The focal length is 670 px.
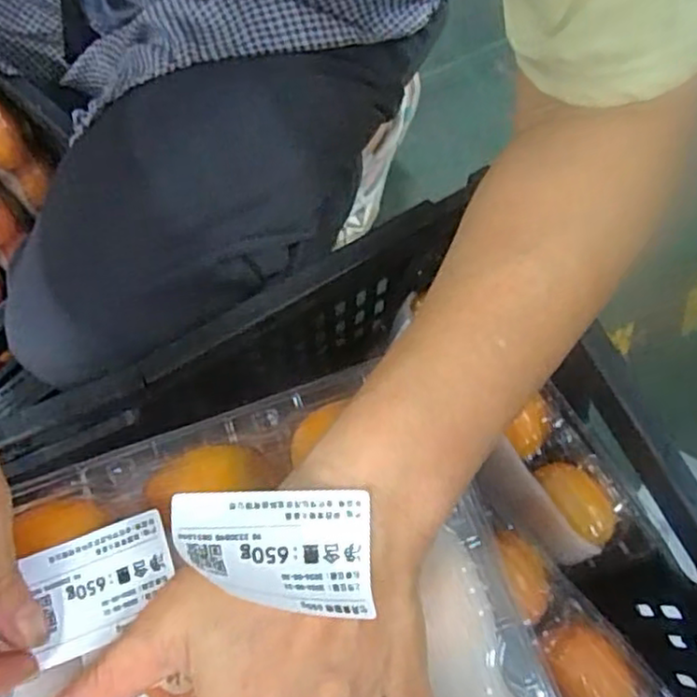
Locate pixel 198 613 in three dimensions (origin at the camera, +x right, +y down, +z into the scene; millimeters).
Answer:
(-48, 84, 212)

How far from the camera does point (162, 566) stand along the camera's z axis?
248 mm

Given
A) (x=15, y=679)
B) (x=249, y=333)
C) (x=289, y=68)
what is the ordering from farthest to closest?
(x=289, y=68) > (x=249, y=333) > (x=15, y=679)

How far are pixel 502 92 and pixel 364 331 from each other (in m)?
0.500

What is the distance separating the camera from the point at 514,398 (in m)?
0.240

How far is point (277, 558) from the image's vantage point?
202 mm

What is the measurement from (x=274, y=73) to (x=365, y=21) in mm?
88

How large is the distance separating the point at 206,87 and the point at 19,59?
11.95 inches

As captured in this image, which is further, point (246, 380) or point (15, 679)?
point (246, 380)

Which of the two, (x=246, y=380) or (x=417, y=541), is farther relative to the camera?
(x=246, y=380)

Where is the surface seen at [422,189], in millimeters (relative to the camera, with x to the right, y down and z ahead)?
(89, -190, 803)

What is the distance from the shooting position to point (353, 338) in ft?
1.626

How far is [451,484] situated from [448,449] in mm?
12

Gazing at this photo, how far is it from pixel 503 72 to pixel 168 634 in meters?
0.805

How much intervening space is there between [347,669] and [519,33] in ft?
0.814

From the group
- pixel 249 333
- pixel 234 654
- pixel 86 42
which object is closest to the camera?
pixel 234 654

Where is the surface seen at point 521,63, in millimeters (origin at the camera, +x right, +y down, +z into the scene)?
(76, -125, 295)

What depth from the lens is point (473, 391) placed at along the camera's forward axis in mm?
231

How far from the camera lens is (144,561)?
0.249 meters

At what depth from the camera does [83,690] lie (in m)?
0.221

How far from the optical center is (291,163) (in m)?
0.416

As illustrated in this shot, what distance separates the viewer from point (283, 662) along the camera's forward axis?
20.2 centimetres

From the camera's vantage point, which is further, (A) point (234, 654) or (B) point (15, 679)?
(B) point (15, 679)
